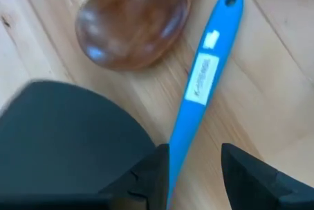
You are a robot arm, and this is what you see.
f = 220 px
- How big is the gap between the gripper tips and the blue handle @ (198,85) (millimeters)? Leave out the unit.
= 36
